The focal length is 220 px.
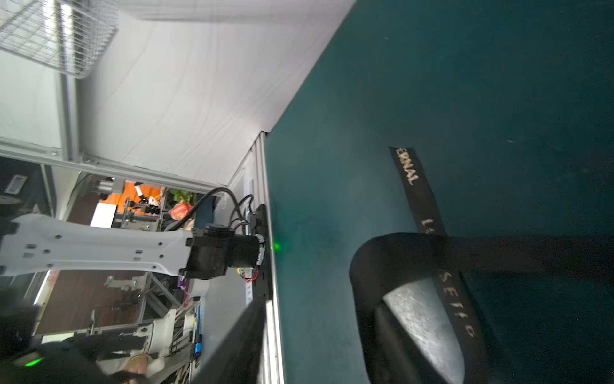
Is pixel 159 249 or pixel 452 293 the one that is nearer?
pixel 452 293

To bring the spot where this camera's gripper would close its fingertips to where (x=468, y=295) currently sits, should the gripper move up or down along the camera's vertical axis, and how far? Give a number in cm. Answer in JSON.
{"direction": "down", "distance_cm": 3.4}

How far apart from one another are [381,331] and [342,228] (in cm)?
23.5

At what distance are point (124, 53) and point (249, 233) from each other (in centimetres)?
42.3

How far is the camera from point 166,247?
1.088ft

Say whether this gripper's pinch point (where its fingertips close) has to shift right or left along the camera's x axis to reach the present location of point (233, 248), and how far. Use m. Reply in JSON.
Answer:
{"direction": "left", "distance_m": 0.146}

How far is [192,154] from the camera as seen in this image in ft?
2.08

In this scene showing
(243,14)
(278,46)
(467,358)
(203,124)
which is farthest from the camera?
(203,124)

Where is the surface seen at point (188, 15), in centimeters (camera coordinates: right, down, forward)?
(-22.2, -28.8, 38.5)

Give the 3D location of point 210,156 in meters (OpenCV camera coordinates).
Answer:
(-0.304, -0.089, 0.649)

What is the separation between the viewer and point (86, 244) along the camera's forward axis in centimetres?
28.3

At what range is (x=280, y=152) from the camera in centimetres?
49.8

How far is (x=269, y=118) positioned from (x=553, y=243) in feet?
1.82

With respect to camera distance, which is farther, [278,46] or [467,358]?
[278,46]

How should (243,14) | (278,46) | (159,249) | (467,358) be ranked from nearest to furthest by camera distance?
(467,358)
(159,249)
(243,14)
(278,46)

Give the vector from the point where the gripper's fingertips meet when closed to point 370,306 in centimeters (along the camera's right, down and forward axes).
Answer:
(2.4, -0.8, -1.2)

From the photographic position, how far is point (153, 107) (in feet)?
1.65

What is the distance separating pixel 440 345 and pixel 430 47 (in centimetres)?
29.8

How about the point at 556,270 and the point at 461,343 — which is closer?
the point at 556,270

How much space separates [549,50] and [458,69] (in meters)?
0.07

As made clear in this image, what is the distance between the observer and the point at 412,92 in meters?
0.26

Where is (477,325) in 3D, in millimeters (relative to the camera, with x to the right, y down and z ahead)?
(132, 103, 170)

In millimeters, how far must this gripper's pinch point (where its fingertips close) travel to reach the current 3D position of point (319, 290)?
231

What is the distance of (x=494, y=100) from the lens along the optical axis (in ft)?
0.65

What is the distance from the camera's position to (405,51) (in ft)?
0.94

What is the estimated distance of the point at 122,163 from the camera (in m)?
0.61

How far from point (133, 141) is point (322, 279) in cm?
59.6
